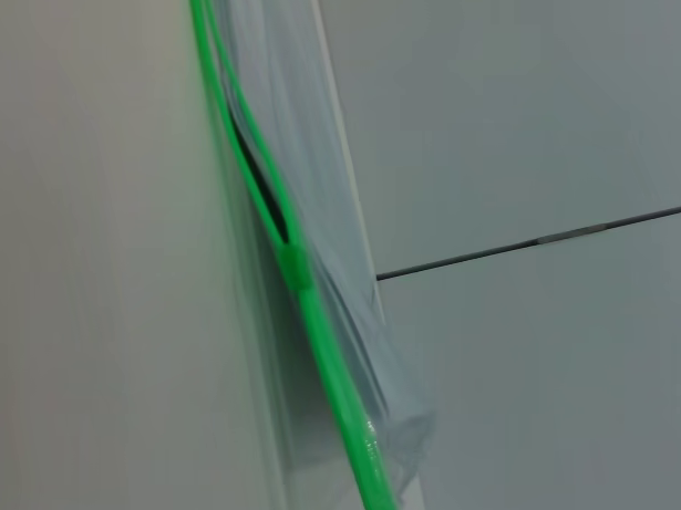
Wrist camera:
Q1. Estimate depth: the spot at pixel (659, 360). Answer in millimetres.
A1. 458

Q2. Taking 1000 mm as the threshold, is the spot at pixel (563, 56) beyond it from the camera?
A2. no

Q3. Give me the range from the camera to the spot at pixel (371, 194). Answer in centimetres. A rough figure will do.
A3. 49

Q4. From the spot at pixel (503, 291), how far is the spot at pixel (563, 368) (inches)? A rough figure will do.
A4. 3

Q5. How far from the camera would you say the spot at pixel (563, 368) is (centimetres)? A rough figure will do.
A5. 47

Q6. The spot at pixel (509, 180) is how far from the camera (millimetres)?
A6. 473

